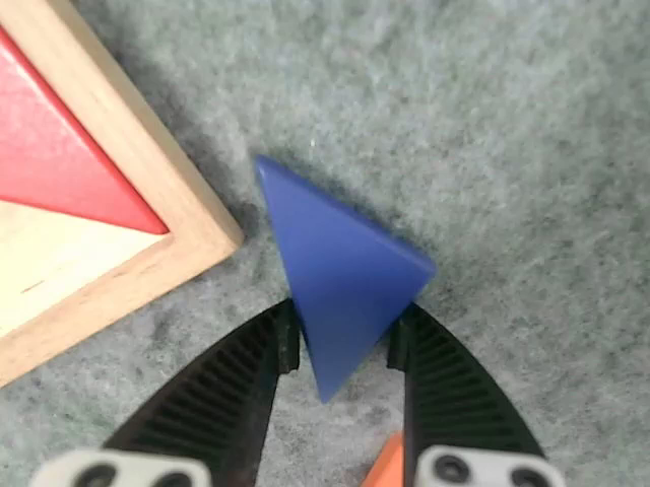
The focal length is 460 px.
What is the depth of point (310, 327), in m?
0.110
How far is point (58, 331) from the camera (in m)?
0.113
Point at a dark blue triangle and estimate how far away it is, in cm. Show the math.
Pixel: (340, 265)
Edge pixels: (288, 280), (410, 245)
Size in pixels = √((410 − 288)² + (280 − 245)²) = 127 px
Real size ≈ 2.8 cm
Distance from the camera = focal length × real size / size in pixels = 460 × 2.8 / 127 = 10.1 cm
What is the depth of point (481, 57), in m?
0.094
